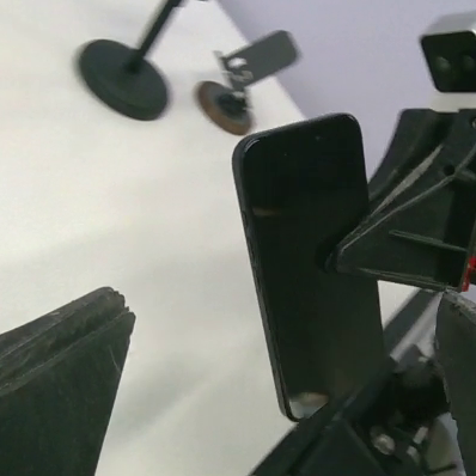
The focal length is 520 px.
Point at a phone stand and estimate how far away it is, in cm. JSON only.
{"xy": [252, 63], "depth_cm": 66.9}
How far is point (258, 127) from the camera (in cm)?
75.5
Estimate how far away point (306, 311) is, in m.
0.253
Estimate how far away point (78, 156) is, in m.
0.495
